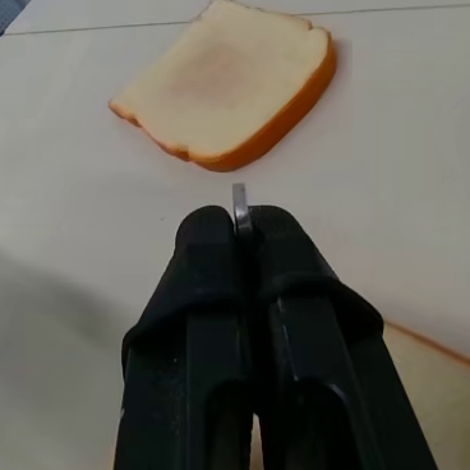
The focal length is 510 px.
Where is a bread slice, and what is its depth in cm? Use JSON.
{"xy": [247, 70], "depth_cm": 28.1}
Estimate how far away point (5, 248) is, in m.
0.327
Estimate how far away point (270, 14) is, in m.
0.303
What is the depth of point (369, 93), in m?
0.238
